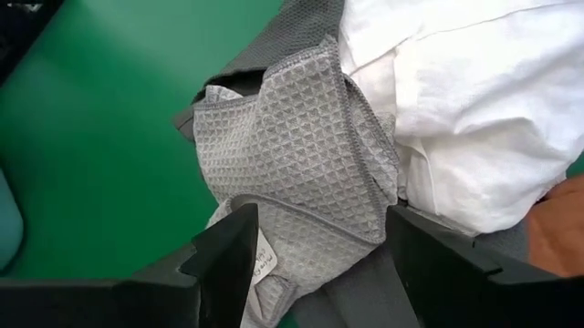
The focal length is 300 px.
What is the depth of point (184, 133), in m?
0.287
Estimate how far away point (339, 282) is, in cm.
22.0
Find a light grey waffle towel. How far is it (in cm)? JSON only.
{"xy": [297, 151], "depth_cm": 18.8}
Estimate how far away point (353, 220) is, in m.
0.191
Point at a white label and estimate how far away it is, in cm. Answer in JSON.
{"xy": [266, 260], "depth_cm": 21.6}
